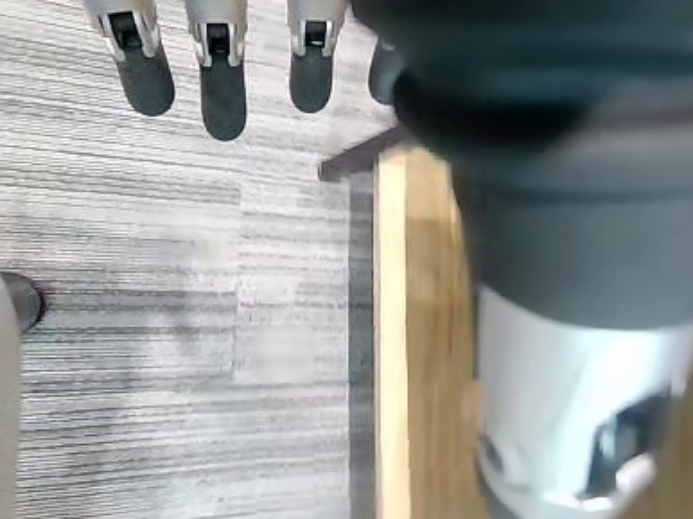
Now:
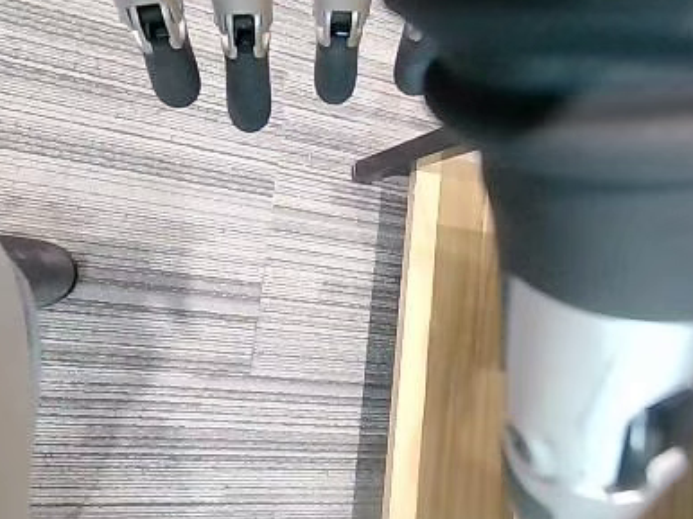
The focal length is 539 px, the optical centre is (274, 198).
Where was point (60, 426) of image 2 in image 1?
[41, 458]
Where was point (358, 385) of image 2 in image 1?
[342, 384]
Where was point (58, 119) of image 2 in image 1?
[10, 146]
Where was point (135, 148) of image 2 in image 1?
[93, 168]
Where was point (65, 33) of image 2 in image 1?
[10, 57]
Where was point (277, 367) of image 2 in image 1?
[259, 374]
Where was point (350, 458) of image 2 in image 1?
[342, 457]
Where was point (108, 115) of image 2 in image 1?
[62, 138]
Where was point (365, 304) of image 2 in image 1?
[342, 303]
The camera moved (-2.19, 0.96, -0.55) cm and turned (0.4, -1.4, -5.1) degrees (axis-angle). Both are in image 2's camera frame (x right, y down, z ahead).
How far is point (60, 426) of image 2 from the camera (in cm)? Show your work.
Same point in image 1: (41, 458)
Lens distortion: small
Without the rotation = (41, 458) rotated by (-0.4, 1.4, 5.1) degrees = (34, 439)
Parallax in x = 34 - 60 = -26 px
Pixels from centre = 34 - 274 = -240 px
Depth = (focal length * move right - pixels from centre * move ahead) / parallax = (539 * (-2.19) - (-240) * (-0.55)) / (-26) = (-1180.41 - 132) / (-26) = -1312.41 / (-26) = 50.5 cm
